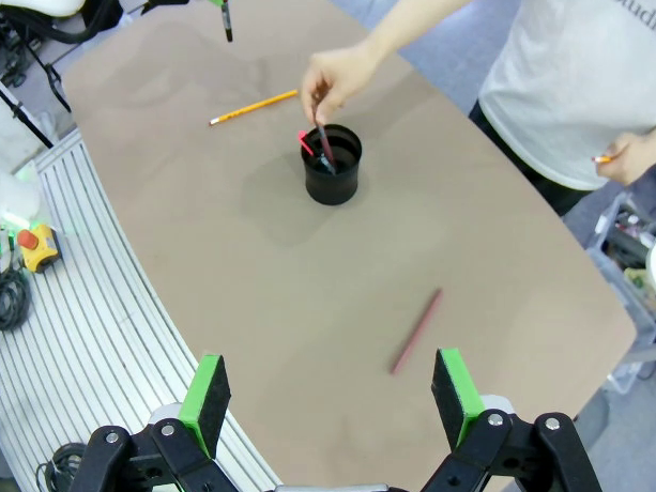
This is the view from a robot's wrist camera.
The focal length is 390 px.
Report the depth value at pixel <229, 258>.
About 57.1 centimeters
checking depth order, pixel <8, 83> or pixel <406, 265> nearer the camera?
Pixel <406, 265>
Pixel <256, 77> — depth?
About 67.9 centimeters
